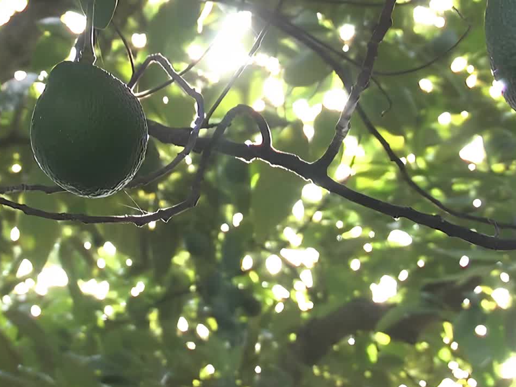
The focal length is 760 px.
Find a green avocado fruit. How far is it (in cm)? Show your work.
Position in the image: (87, 130)
Edges: (68, 61), (107, 195)
Apparent size = √((107 − 68)² + (195 − 61)²) = 140 px
Physical size ≈ 9.4 cm
Depth = focal length × physical size / apparent size = 760 × 9.4 / 140 = 51.0 cm
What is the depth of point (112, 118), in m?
0.510
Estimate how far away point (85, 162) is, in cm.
50.7
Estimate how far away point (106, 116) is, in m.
0.509
